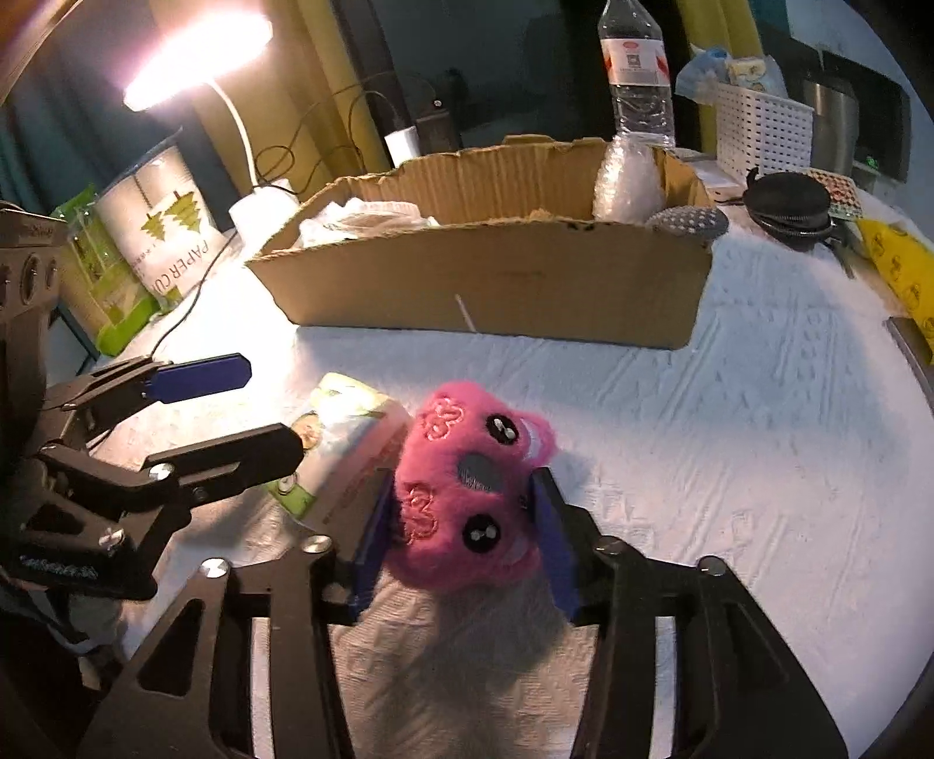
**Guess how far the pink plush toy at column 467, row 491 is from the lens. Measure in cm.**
10.3 centimeters

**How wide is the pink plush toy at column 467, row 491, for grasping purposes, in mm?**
43 millimeters

